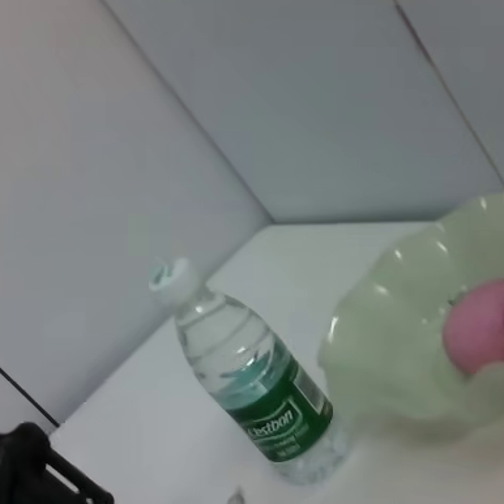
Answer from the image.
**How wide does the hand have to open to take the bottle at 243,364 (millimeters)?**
Approx. 57mm.

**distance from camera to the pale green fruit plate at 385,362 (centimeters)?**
Approx. 57cm.

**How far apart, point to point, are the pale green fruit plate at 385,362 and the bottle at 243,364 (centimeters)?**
Approx. 12cm.

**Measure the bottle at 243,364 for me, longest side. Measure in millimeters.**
Approx. 182mm.

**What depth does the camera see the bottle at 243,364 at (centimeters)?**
Approx. 50cm.

